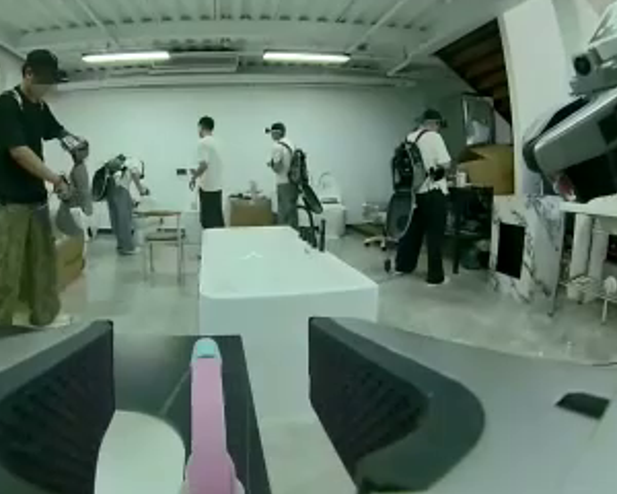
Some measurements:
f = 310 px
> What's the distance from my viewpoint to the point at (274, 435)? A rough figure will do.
1.37 m
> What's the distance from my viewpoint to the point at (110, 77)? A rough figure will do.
3.82 m
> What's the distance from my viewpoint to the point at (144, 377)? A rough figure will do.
0.47 m
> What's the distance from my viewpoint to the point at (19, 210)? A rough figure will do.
1.29 m
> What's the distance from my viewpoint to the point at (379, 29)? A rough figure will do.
3.68 m
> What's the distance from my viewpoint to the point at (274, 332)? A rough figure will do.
1.38 m
